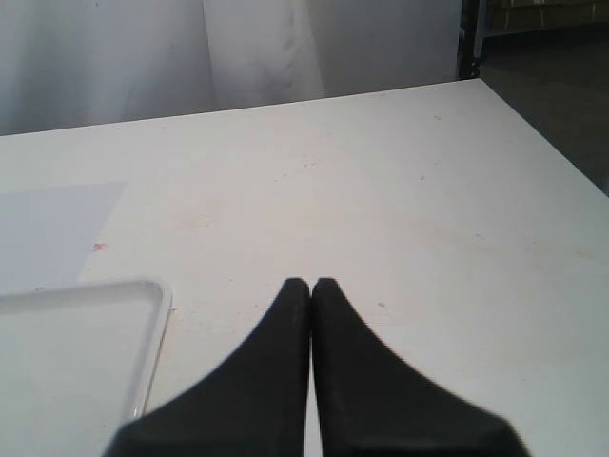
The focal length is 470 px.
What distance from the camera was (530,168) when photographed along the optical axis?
488 mm

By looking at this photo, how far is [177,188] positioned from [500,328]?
35.0cm

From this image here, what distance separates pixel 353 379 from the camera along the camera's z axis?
71 mm

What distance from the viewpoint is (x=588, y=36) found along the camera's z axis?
10.392 ft

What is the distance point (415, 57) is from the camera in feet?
2.57

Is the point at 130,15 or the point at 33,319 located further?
the point at 130,15

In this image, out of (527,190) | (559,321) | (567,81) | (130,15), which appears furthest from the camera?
(567,81)

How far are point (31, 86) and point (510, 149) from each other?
0.70m

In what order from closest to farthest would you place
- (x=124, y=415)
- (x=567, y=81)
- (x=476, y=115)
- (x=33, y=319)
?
(x=124, y=415) → (x=33, y=319) → (x=476, y=115) → (x=567, y=81)

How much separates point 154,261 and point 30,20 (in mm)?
503

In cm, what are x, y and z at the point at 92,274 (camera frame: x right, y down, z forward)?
(-18.3, 5.7, 41.0)

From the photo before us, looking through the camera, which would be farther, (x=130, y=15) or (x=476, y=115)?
(x=130, y=15)

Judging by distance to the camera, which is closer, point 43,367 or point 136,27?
point 43,367

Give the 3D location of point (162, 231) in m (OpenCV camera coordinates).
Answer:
(-0.136, 0.022, 0.453)

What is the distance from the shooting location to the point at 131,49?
0.71m

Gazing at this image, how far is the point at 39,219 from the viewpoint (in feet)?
1.60

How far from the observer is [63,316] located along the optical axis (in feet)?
1.21

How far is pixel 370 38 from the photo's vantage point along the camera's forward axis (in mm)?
753

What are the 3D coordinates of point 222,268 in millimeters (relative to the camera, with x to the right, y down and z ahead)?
(-69, 51, 400)

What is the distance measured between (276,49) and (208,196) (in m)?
0.33

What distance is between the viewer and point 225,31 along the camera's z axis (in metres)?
0.70

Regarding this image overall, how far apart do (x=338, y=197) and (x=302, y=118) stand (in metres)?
0.21

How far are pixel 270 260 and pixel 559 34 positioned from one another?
136.70 inches
